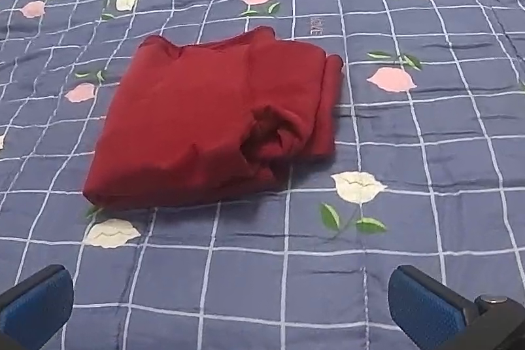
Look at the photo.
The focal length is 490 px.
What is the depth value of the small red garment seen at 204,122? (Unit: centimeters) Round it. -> 47
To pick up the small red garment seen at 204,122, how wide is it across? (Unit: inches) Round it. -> 9
